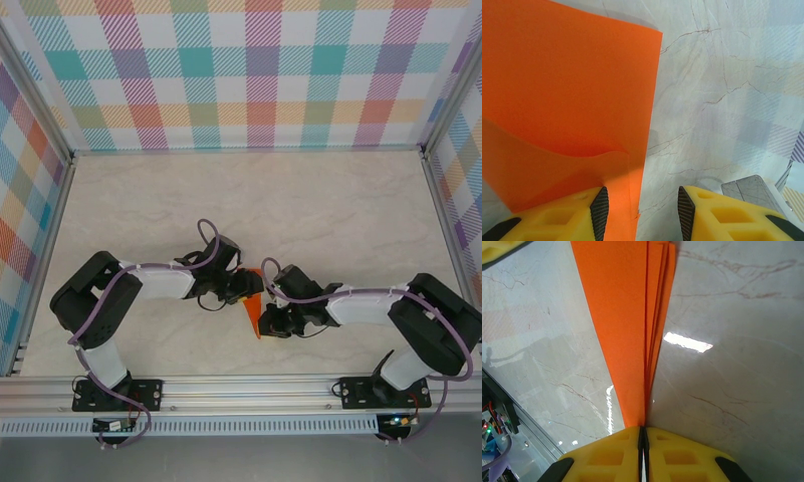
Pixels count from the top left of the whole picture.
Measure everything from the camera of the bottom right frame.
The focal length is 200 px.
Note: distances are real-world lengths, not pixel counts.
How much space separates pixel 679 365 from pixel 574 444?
0.140 m

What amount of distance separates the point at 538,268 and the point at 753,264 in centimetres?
10.0

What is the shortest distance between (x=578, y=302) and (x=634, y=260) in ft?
0.130

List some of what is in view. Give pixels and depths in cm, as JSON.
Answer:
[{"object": "circuit board", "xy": [492, 431], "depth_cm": 36.4}]

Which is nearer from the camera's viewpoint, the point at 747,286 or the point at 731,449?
the point at 747,286

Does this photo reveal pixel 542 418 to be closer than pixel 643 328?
No

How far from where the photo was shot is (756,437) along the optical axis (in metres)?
0.058

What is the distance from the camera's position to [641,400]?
8.3 cm

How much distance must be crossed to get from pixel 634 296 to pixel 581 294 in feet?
0.106

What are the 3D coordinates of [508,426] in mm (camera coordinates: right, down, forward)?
(-205, 99, 304)

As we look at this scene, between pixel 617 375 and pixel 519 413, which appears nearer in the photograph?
pixel 617 375

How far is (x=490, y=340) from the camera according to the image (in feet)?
0.719

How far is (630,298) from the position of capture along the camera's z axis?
0.219ft

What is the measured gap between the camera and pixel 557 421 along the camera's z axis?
0.565 ft

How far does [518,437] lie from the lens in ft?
1.112

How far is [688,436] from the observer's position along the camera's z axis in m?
0.077

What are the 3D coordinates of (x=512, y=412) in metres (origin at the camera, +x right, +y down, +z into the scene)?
(-0.182, 0.071, 0.277)

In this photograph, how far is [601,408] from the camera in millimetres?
113
